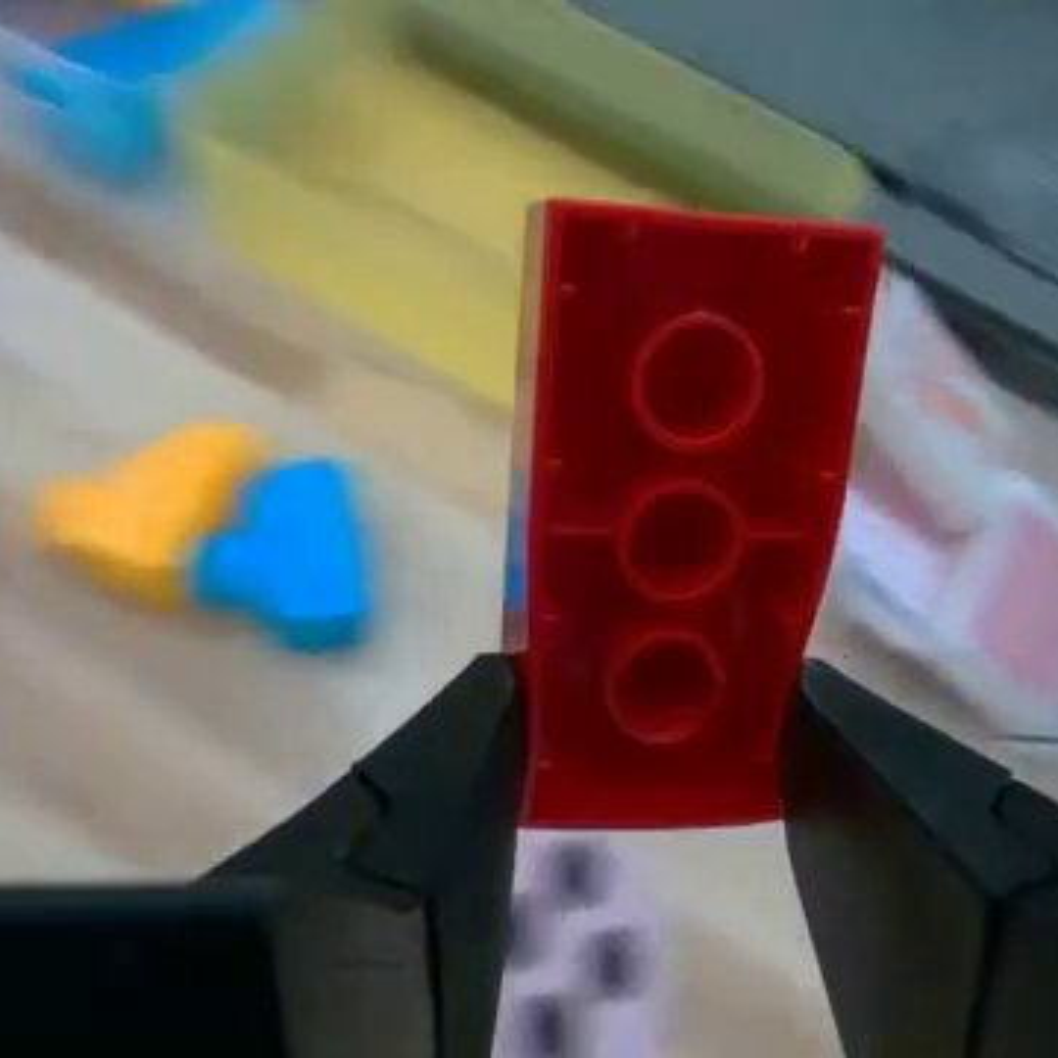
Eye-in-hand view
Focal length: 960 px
For a 8 cm opening, is the blue block at (283, 571) narrow enough? (yes/no)
Answer:
Yes.
How wide does the hand have to open to take the long red block at (695, 310)? (in centimetres) Round it.
Answer:
About 3 cm.
The long red block at (695, 310) length? (in centimetres) Round it.
Answer:
About 6 cm.
